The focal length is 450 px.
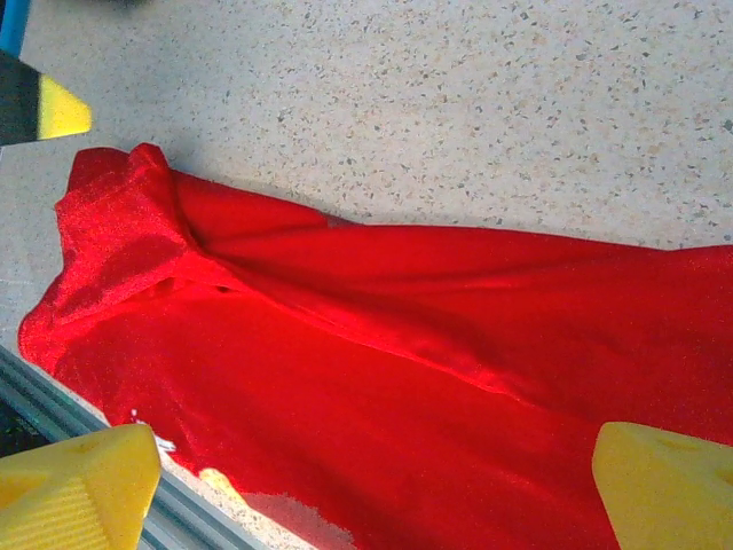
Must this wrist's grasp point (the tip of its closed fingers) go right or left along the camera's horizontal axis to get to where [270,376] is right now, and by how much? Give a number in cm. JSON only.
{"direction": "left", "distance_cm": 6.5}

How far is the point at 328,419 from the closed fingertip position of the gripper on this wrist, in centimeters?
18.2

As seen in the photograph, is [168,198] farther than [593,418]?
Yes

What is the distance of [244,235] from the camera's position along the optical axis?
0.996ft

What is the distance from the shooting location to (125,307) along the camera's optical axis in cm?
36.7

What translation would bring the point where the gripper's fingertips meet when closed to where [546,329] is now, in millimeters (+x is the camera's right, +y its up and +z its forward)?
(83, 11, 119)

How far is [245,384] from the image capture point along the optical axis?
300mm

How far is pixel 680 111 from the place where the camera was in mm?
194

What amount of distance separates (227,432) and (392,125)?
225mm

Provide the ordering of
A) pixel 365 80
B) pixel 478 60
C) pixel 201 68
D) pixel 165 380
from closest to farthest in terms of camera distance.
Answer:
pixel 478 60 < pixel 365 80 < pixel 165 380 < pixel 201 68

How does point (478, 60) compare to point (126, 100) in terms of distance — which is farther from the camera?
point (126, 100)

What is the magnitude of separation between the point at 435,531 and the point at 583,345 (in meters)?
0.119

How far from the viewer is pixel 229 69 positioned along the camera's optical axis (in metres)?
0.348

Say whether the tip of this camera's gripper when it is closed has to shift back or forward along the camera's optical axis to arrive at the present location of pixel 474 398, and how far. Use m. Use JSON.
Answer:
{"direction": "forward", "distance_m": 0.133}

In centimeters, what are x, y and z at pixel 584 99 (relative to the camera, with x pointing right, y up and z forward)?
(10.5, 8.7, 21.5)

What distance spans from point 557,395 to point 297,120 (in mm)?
235

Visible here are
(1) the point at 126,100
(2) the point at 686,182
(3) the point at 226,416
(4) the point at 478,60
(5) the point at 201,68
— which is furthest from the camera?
(1) the point at 126,100

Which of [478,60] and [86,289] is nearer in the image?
[478,60]

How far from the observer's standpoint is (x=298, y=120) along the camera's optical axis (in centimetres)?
30.7

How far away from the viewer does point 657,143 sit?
19.8 centimetres

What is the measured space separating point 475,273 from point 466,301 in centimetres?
1.5

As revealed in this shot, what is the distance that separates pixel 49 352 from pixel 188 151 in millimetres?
240

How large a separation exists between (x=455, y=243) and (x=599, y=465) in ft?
0.506

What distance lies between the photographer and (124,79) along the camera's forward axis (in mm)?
424

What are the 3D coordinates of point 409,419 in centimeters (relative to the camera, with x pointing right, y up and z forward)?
(2.2, -7.6, 24.2)

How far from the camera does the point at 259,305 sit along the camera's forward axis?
300mm

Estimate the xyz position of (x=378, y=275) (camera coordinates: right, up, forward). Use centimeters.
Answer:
(0.6, 0.2, 25.6)
